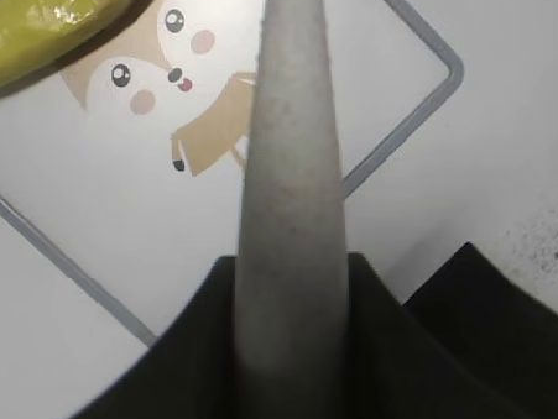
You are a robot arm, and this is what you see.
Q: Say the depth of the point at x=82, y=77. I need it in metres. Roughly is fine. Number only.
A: 0.31
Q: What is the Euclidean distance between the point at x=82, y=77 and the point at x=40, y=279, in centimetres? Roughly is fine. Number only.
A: 11
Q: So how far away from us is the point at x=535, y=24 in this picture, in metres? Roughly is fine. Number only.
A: 0.30
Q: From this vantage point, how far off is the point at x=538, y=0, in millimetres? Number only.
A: 298
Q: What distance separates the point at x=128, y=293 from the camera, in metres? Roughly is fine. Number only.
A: 0.33
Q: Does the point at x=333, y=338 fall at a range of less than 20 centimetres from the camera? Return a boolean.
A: true
